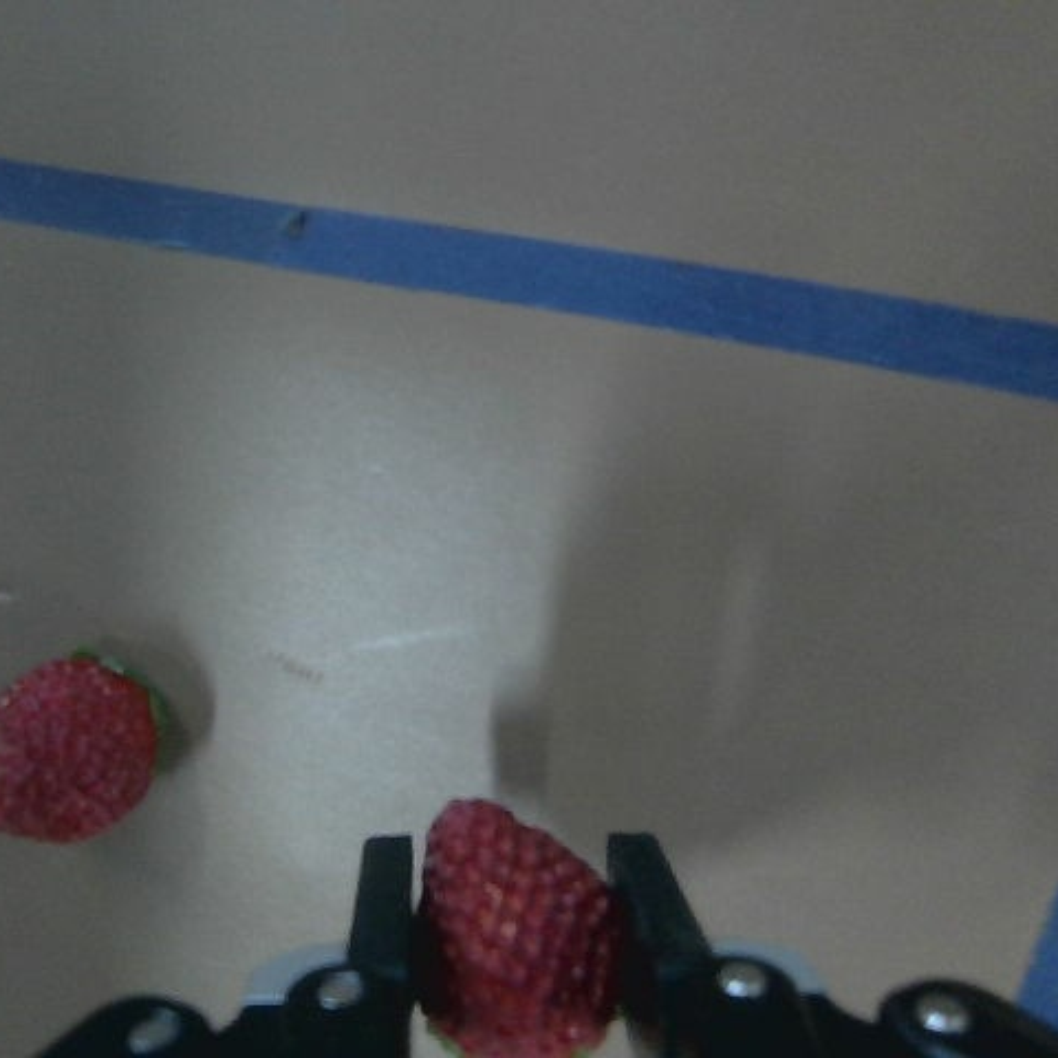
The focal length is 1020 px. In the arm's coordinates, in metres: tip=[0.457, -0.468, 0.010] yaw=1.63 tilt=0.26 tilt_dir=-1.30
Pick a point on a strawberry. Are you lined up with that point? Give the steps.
Strawberry: at (519, 913)
Where the gripper would land: (510, 900)
Gap right in the picture ~ 0.007 m
Gap up in the picture ~ 0.015 m
Picture right, in the arm's axes = (cos(yaw), sin(yaw)) = (cos(1.63), sin(1.63)) = (-0.059, 0.998)
Picture up, in the arm's axes = (-sin(yaw), cos(yaw)) = (-0.998, -0.059)
Move = gap right * picture right + gap up * picture up = 0.007 * (-0.059, 0.998) + 0.015 * (-0.998, -0.059) = (-0.015, 0.006) m
New position = tip + move = (0.457, -0.468) + (-0.015, 0.006) = (0.442, -0.462) m
Length of the move = sqrt((-0.015)**2 + 0.006**2) = 0.016 m
Lined up (within 0.02 m)? 0.016 < 0.02, so yes
